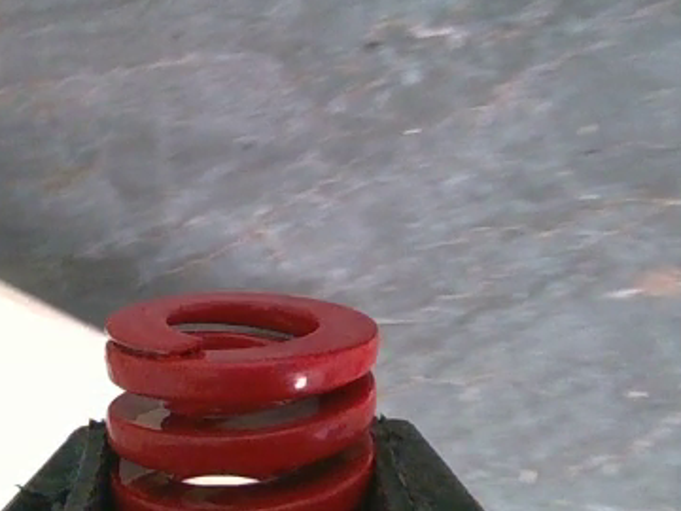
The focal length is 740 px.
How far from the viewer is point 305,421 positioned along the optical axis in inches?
3.24

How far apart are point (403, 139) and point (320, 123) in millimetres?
33

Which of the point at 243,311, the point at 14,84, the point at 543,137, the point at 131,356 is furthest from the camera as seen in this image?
the point at 543,137

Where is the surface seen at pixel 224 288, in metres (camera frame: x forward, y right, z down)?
(0.250, -0.040, 0.011)

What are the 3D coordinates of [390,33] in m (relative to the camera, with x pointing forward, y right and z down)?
(0.288, 0.019, -0.086)

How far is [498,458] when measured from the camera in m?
0.270

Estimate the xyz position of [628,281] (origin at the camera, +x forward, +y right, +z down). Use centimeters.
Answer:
(29.9, 11.0, 1.0)

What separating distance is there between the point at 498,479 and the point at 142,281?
142 millimetres

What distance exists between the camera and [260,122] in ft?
0.871

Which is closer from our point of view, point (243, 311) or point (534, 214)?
point (243, 311)

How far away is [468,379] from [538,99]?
11.5 cm

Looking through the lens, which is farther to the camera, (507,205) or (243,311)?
(507,205)

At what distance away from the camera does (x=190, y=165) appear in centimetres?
25.5

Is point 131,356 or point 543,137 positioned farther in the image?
point 543,137

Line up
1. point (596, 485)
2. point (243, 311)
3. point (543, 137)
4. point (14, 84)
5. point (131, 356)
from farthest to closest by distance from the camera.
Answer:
point (543, 137), point (596, 485), point (14, 84), point (243, 311), point (131, 356)

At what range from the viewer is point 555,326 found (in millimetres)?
286

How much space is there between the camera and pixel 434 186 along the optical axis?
0.282m

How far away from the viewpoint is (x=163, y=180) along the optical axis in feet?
0.824

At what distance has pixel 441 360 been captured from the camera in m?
0.270

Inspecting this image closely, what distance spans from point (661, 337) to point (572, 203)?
0.061 m

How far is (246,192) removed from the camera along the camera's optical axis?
259mm

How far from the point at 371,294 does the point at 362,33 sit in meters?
0.101

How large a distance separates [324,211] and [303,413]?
18.6 cm
